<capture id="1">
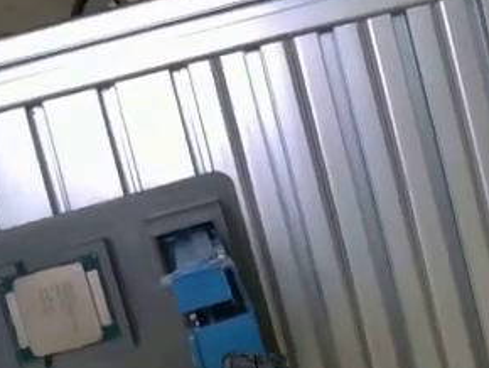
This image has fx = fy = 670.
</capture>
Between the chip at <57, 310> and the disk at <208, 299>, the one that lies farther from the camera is the chip.
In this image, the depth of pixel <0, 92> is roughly 0.34 meters.
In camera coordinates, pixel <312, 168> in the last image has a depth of 0.35 meters.
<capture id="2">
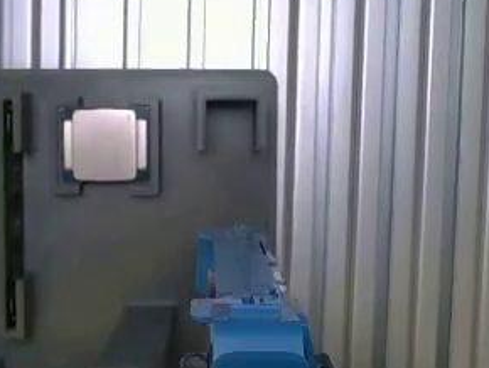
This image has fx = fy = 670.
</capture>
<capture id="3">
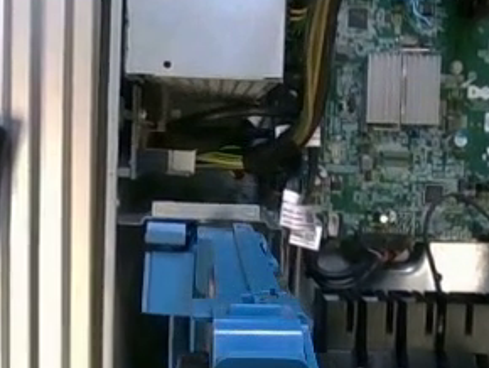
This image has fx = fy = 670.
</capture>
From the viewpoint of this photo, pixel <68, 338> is 0.44 meters away.
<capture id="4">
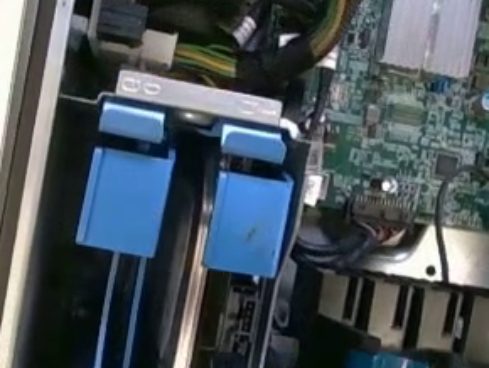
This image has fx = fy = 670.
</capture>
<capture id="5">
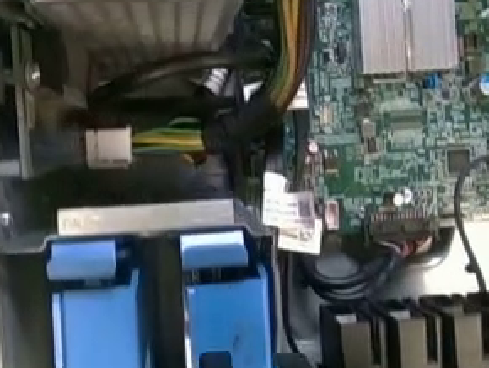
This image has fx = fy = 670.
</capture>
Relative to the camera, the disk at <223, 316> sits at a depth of 0.17 meters.
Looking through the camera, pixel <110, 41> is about 0.21 meters away.
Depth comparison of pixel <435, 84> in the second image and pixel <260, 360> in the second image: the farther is pixel <435, 84> in the second image.
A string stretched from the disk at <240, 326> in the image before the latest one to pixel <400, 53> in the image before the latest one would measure 0.18 meters.
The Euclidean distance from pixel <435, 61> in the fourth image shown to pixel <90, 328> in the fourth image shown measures 0.21 meters.
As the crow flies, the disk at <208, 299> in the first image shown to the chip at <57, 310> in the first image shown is 0.17 meters.
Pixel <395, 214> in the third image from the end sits 0.42 meters from the camera.
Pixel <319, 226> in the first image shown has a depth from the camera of 0.36 meters.
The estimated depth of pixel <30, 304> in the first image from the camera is 0.33 meters.
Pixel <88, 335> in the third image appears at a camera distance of 0.44 meters.
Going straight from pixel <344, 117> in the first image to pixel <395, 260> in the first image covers 0.08 meters.
